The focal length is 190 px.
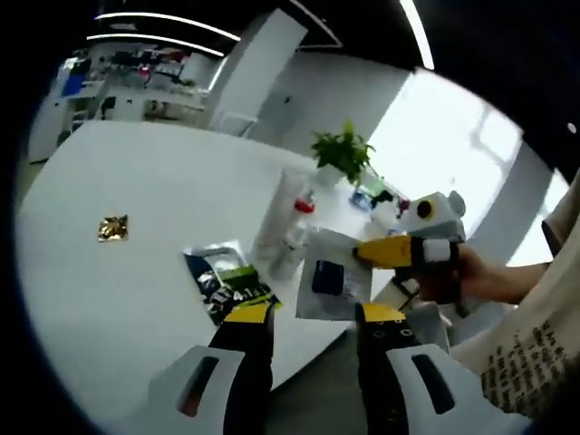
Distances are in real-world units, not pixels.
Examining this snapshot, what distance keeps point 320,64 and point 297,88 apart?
23.51 inches

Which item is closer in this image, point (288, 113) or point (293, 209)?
point (293, 209)

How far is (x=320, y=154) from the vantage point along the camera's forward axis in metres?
0.985

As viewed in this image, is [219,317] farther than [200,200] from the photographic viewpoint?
No

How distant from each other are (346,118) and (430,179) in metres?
1.413

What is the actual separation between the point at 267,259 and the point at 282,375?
0.710 ft

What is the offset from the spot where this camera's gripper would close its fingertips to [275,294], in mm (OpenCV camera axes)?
(-55, 73, 190)

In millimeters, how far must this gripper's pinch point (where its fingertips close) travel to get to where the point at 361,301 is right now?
43

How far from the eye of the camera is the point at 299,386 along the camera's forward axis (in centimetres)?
18.9

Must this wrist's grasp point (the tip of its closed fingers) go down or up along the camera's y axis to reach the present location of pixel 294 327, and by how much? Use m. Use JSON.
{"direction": "down", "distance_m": 0.115}

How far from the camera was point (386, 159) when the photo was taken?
2.195 metres

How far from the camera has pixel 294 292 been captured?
1.112ft

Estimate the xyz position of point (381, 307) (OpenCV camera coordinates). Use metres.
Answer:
(0.040, 0.047, 0.095)

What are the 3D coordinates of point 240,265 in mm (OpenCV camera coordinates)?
(-121, 76, 320)

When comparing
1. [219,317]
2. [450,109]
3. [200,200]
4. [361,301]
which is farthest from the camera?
[450,109]

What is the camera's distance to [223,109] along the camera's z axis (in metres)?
2.123

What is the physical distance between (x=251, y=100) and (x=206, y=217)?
2.712m

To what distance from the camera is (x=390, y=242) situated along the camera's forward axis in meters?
0.144

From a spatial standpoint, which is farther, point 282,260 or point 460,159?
point 460,159

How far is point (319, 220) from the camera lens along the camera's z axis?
65.4 centimetres

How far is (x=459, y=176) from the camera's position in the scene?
169.2 centimetres

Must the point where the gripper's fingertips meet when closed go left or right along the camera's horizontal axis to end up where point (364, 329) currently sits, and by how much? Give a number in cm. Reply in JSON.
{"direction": "right", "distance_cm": 2.9}

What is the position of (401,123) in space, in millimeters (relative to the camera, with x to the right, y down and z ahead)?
(1176, -1271, 2023)

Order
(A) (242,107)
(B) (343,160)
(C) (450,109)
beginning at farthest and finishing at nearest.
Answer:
1. (A) (242,107)
2. (C) (450,109)
3. (B) (343,160)

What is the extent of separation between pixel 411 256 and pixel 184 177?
1.815ft

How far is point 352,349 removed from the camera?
10.92 inches

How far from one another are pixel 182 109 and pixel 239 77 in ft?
6.851
